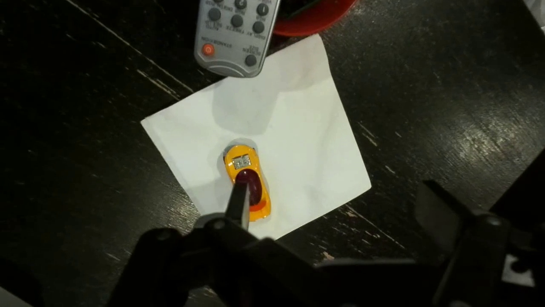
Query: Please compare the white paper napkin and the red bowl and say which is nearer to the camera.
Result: I'd say the red bowl.
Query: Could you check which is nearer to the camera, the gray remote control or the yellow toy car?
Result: The gray remote control is the nearer one.
